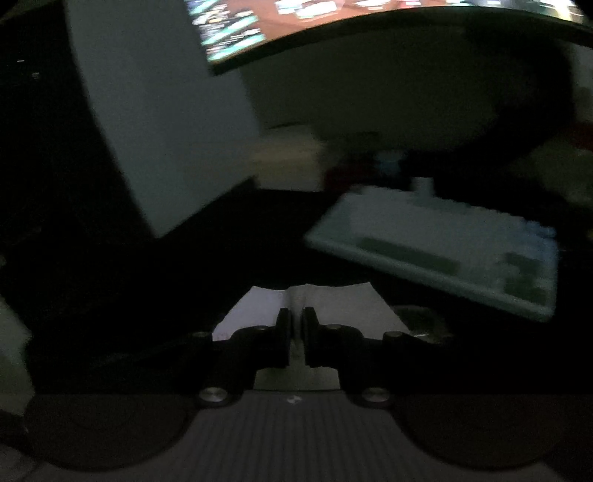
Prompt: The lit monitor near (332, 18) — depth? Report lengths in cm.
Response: 19.6 centimeters

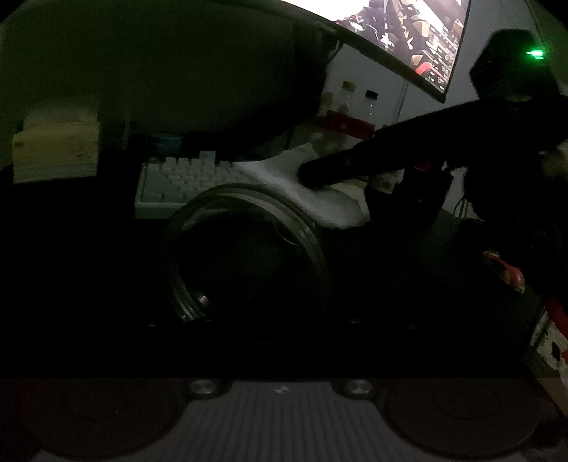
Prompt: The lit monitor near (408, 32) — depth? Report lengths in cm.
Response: 27.5 centimeters

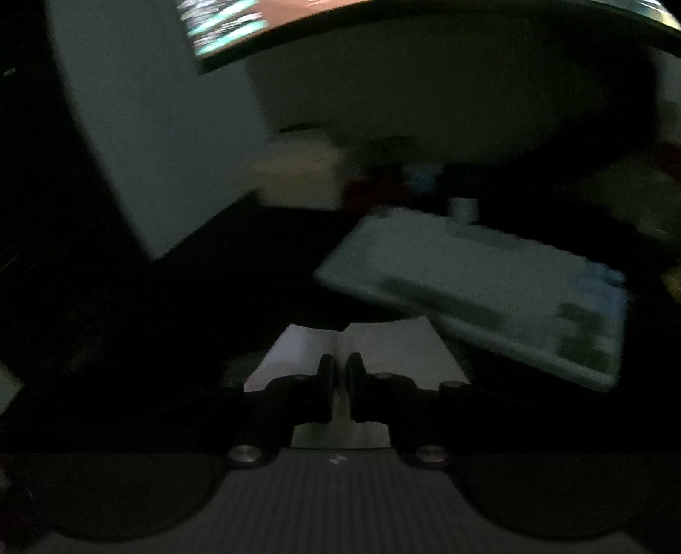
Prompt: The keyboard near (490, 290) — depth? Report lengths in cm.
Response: 26.9 centimeters

